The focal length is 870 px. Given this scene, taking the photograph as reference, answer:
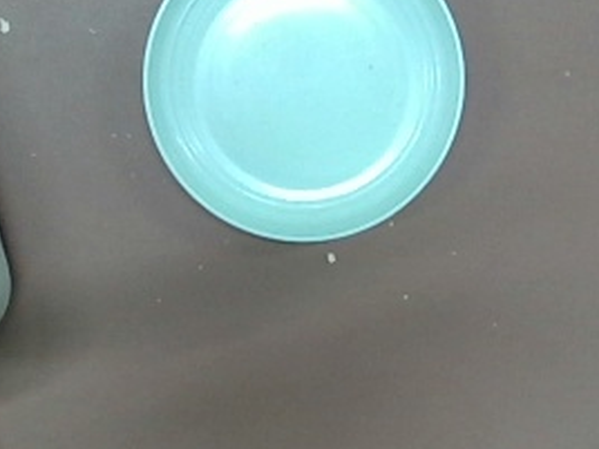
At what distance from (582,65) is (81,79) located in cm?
32.5

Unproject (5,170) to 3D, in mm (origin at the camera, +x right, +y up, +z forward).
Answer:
(-186, 34, 554)

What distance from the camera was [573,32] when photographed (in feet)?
1.835

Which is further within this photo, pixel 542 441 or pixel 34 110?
pixel 542 441

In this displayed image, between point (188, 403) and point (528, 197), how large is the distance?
0.878 feet

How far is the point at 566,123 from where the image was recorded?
0.571 metres

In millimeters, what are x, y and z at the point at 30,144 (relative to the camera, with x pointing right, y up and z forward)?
(-170, 51, 552)

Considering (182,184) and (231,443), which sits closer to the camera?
(182,184)

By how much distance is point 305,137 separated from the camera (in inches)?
21.81

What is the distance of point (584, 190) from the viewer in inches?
22.85

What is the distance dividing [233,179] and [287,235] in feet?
0.162

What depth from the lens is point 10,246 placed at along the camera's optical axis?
563 millimetres

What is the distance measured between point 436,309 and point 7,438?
0.301 m

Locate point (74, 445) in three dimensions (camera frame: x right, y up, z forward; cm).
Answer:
(-15.1, -14.8, 59.2)

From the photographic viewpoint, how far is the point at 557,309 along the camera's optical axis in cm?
59.6

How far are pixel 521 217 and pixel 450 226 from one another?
0.162ft

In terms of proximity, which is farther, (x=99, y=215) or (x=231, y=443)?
(x=231, y=443)

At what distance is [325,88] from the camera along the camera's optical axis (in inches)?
21.60

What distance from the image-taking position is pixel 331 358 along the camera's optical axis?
59.2cm

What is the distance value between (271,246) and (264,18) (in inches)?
5.81

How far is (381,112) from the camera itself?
55.2cm
